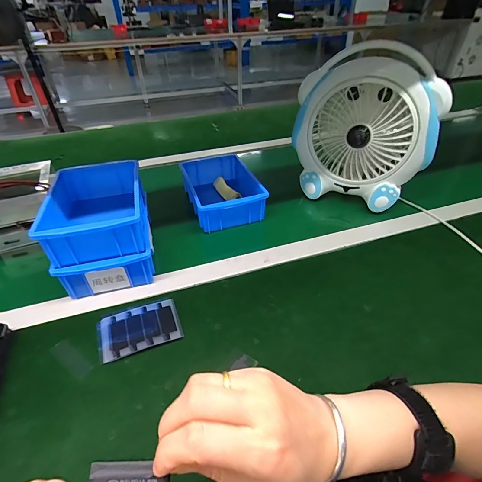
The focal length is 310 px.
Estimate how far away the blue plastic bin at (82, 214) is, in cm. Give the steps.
Edges: (28, 232), (148, 209)
True size ≈ 19.1 cm
Size in the image = √((148 − 28)² + (232 − 209)²) = 122 px
Distance from the camera = focal length × true size ÷ size in the image = 310 × 19.1 ÷ 122 = 48.5 cm
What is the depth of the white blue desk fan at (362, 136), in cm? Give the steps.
Edges: (373, 39), (373, 212)
True size ≈ 33.6 cm
Size in the image = 212 − 39 = 173 px
Distance from the camera = focal length × true size ÷ size in the image = 310 × 33.6 ÷ 173 = 60.2 cm
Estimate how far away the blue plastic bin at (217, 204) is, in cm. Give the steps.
Edges: (189, 201), (262, 184)
True size ≈ 15.6 cm
Size in the image = √((262 − 189)² + (201 − 184)²) = 75 px
Distance from the camera = focal length × true size ÷ size in the image = 310 × 15.6 ÷ 75 = 64.5 cm
